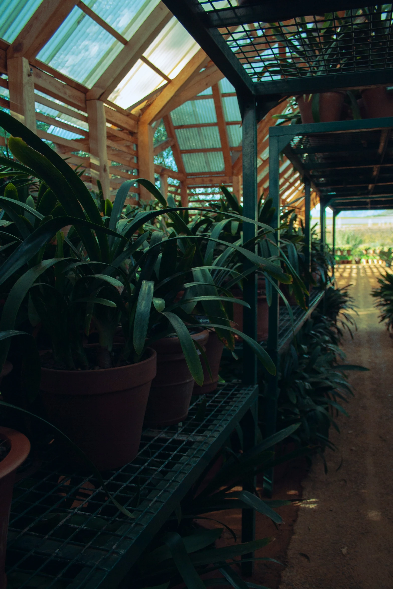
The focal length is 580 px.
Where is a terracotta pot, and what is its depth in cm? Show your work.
Location: (100, 409)
Opposite edges: (46, 409), (145, 408)
Size in pixels = √((145 - 46)² + (409 - 408)²) = 99 px
Real size ≈ 23.9 cm
Depth = focal length · real size / size in pixels = 580 · 23.9 / 99 = 140.0 cm
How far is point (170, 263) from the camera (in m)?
1.580
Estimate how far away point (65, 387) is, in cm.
138.3
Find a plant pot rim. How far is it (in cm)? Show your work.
Location: (101, 370)
Opposite edges: (41, 370), (153, 356)
Size in pixels = √((153 - 41)² + (370 - 356)²) = 113 px
Real size ≈ 29.2 cm
Depth = focal length · real size / size in pixels = 580 · 29.2 / 113 = 149.9 cm
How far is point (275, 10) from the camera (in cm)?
160.7
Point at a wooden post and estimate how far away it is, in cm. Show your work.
Location: (98, 145)
Opposite edges: (94, 100), (105, 198)
Size in pixels = √((105 - 94)² + (198 - 100)²) = 99 px
Real size ≈ 72.8 cm
Depth = focal length · real size / size in pixels = 580 · 72.8 / 99 = 426.5 cm
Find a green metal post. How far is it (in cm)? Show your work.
Location: (252, 300)
Opposite edges: (248, 575), (252, 98)
Size in pixels = √((252 - 248)² + (575 - 98)²) = 477 px
Real size ≈ 164.1 cm
Depth = focal length · real size / size in pixels = 580 · 164.1 / 477 = 199.5 cm
